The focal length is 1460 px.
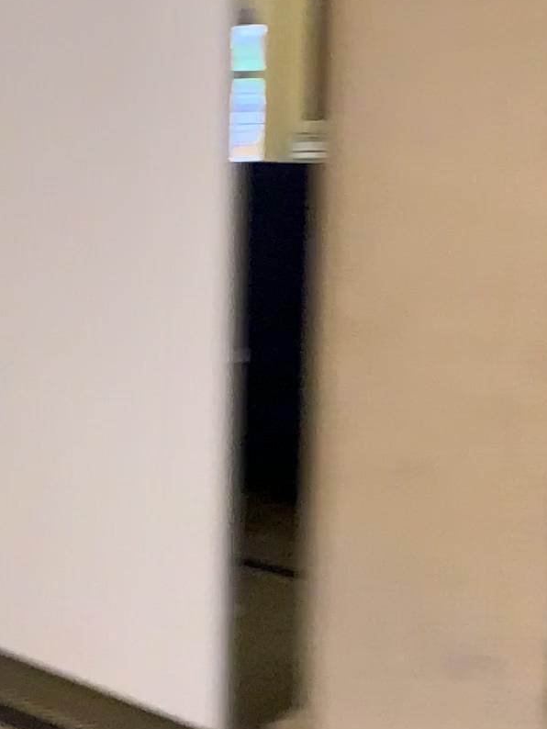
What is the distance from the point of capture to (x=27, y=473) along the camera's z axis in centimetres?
383

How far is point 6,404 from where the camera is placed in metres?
3.86

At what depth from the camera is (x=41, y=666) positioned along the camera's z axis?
12.8 feet

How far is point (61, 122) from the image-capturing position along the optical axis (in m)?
3.60

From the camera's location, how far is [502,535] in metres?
2.65

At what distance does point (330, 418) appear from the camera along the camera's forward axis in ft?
9.57

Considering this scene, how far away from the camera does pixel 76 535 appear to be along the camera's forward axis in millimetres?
3731

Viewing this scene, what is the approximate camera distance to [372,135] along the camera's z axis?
9.07ft

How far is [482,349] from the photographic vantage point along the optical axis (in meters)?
2.65
